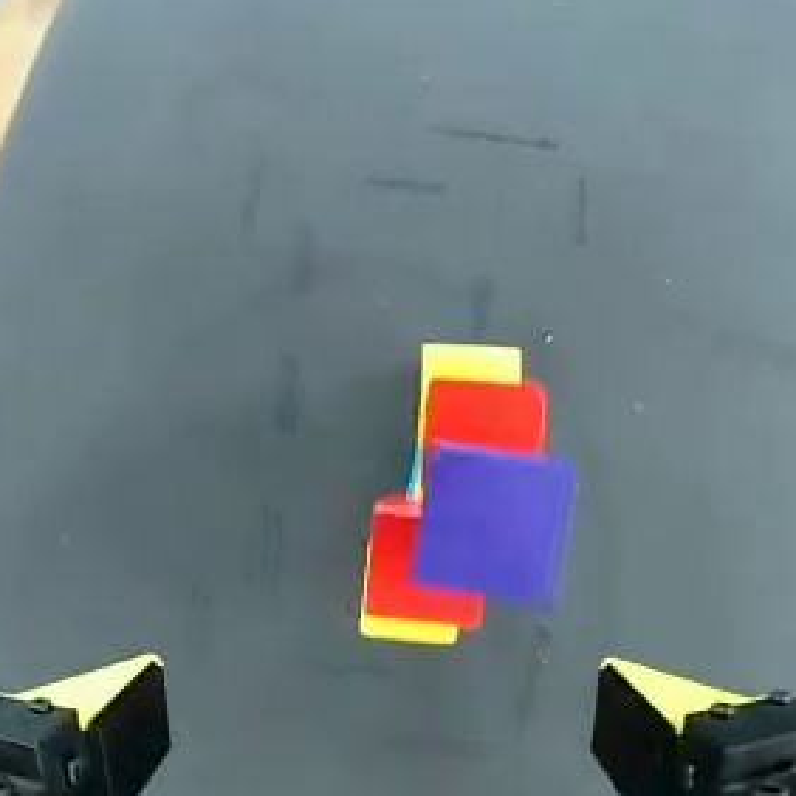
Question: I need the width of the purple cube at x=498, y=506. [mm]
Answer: 30 mm.

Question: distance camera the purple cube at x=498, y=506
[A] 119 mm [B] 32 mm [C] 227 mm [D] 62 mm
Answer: A

